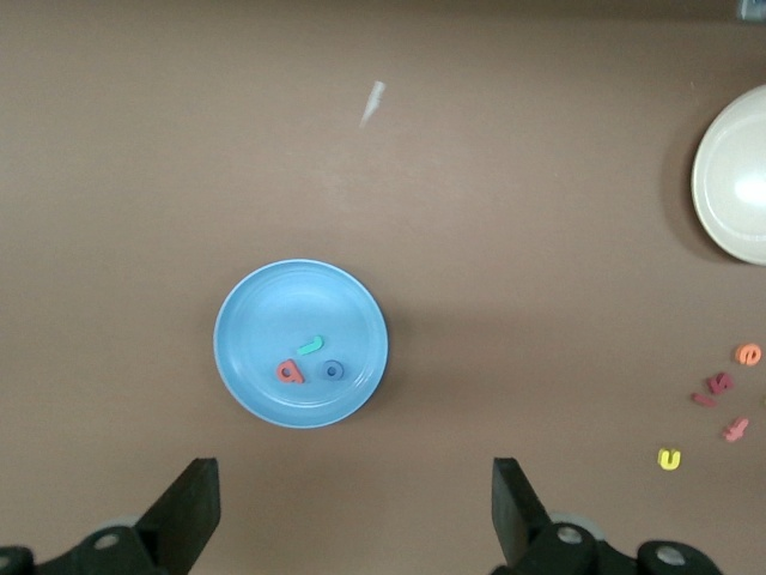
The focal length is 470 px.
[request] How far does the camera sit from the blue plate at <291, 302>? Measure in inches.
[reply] about 21.4in
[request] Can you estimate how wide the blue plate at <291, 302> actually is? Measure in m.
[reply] about 0.197m
